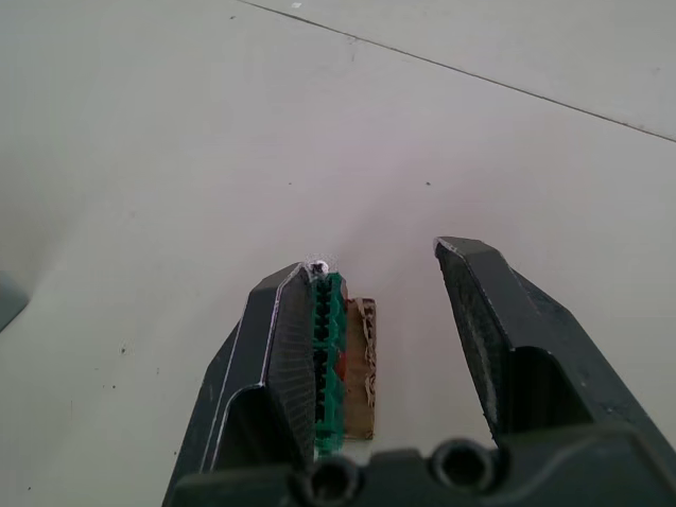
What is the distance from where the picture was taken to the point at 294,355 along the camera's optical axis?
0.07 metres

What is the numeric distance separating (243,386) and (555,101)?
0.17 metres

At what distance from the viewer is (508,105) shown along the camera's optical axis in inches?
6.72

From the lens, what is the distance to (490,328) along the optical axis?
0.217 feet

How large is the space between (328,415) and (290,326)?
0.03 meters

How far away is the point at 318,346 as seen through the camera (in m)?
0.10

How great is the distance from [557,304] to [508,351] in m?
0.01

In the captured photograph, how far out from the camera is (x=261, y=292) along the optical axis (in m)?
0.08

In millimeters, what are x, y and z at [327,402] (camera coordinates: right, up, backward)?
(-3, -34, -96)

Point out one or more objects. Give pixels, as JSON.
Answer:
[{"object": "green-and-brown strip", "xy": [342, 361]}]

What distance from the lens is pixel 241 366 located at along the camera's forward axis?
65 mm

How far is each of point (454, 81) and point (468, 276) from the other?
0.14 m

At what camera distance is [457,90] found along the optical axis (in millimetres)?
178

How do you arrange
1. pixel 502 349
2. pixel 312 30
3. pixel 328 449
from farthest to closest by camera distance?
pixel 312 30 → pixel 328 449 → pixel 502 349

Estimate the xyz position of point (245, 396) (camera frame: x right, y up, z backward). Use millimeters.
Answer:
(-14, -21, -61)

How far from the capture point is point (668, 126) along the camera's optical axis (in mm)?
159

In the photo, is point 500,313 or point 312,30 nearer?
point 500,313
